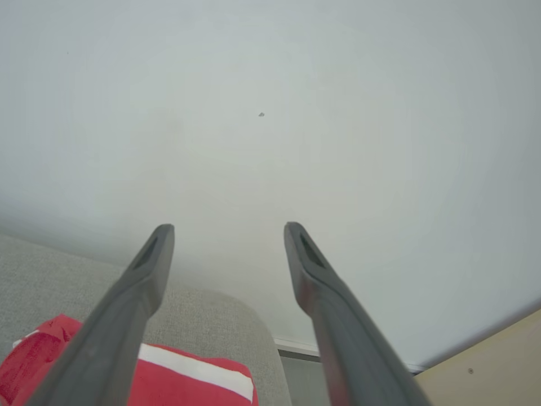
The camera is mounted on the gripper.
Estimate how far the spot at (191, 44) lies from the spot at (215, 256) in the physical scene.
30.2 cm.
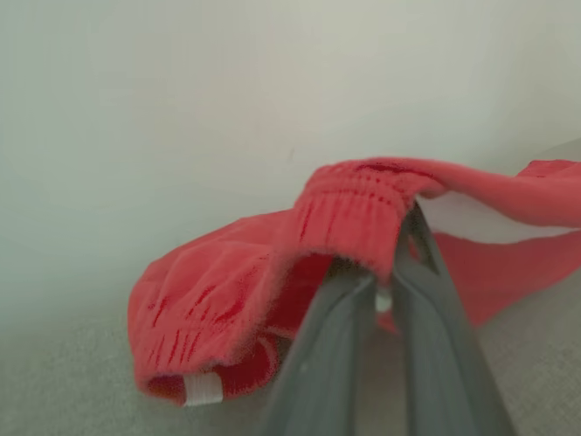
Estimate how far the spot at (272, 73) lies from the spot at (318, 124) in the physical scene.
7.2 cm.
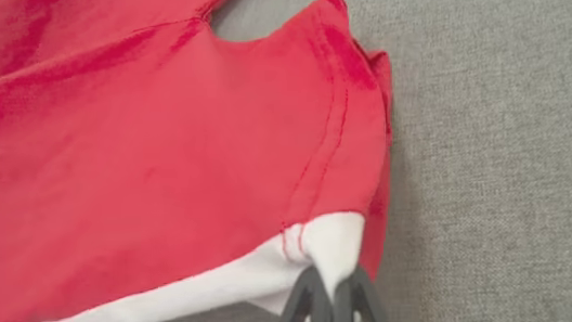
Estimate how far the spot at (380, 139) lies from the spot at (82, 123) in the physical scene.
15.6 cm.
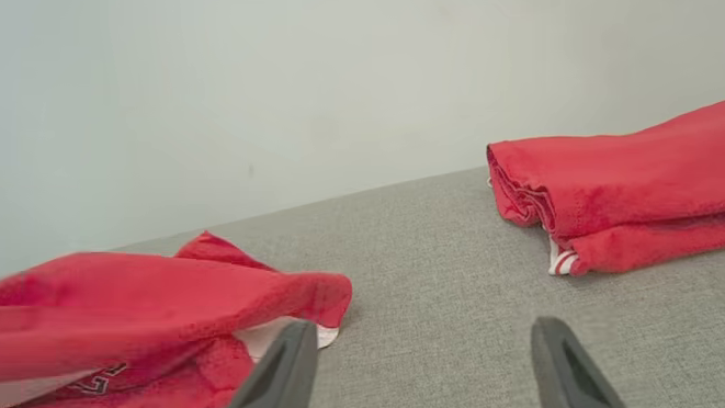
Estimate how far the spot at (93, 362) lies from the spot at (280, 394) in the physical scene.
17.8 cm.
